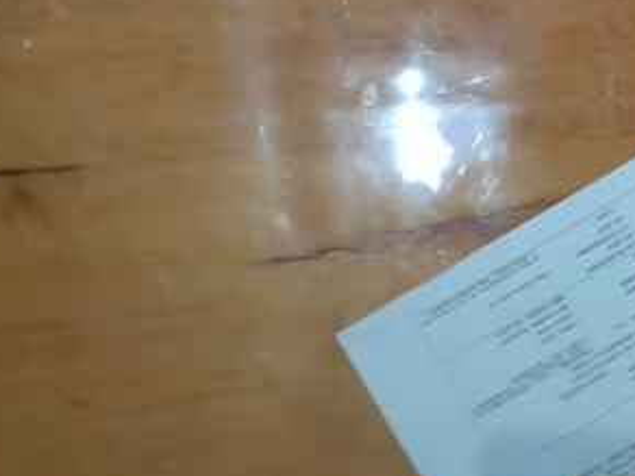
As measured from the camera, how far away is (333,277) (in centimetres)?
53.8

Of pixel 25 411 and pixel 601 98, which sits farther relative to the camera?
pixel 25 411

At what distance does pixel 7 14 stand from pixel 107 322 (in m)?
0.176

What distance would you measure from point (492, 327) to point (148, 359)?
7.41 inches

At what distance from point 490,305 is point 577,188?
0.079 metres

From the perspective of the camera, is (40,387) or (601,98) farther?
(40,387)

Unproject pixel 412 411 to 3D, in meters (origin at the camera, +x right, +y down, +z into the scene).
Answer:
(0.051, 0.095, 0.529)

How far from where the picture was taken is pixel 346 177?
538 mm

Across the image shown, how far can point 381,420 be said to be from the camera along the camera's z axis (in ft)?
1.744

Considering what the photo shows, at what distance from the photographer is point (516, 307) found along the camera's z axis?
0.524 metres

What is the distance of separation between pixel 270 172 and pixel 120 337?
0.399 feet

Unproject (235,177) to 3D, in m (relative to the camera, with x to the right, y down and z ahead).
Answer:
(-0.044, -0.033, 0.546)

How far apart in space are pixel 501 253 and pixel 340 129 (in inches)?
4.35

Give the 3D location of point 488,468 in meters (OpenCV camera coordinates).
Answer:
(0.092, 0.125, 0.522)

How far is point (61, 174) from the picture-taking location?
1.833ft

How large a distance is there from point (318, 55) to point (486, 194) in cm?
11.8

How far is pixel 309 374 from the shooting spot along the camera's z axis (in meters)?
0.537

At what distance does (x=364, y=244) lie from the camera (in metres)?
0.536

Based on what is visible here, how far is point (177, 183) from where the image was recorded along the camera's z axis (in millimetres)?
550

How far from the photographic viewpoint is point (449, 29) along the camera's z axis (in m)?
0.534

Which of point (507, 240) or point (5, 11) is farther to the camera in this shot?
point (5, 11)
